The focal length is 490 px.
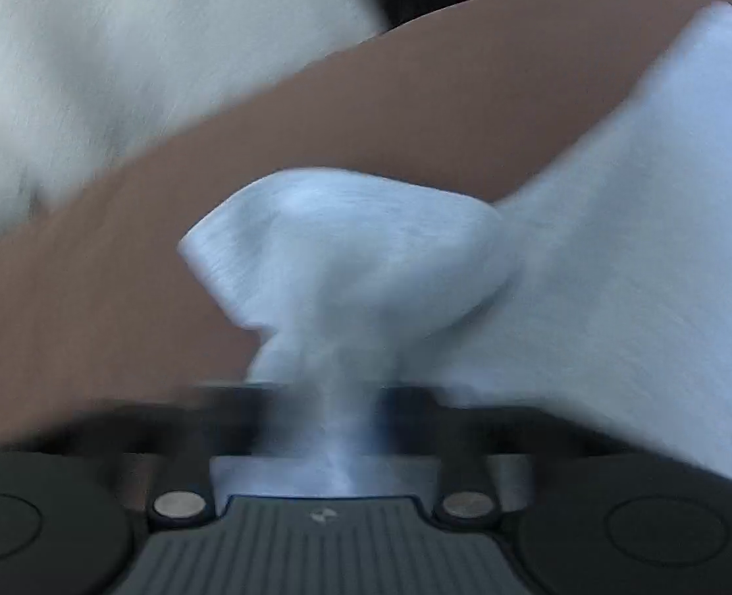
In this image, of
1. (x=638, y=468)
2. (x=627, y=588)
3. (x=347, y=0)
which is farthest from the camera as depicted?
(x=347, y=0)

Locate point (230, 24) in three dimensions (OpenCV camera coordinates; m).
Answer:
(-0.154, -0.315, 0.499)

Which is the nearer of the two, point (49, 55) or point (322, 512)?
point (322, 512)

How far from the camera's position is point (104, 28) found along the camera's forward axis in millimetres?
432

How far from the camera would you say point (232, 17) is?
49.5 cm

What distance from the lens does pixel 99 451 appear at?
73 mm

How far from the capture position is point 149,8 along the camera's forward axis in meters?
0.45

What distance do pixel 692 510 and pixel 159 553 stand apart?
0.07 metres

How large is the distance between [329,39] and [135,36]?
239 millimetres

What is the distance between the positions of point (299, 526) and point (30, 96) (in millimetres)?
542

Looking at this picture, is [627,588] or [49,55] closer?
[627,588]

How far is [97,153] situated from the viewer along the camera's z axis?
475 millimetres

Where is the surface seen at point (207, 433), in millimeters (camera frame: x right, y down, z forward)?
(-27, 24, 81)

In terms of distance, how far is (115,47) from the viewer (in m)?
0.45

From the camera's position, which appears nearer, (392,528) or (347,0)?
(392,528)

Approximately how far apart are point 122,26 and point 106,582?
1.874ft

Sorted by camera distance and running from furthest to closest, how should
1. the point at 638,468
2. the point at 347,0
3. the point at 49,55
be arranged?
1. the point at 347,0
2. the point at 49,55
3. the point at 638,468

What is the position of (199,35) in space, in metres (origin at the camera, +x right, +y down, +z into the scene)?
(-0.187, -0.298, 0.488)

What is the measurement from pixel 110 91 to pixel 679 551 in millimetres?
589

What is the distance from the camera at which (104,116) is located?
0.47 meters

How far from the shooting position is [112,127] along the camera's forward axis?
480 millimetres

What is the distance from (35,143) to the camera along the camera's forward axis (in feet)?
1.42
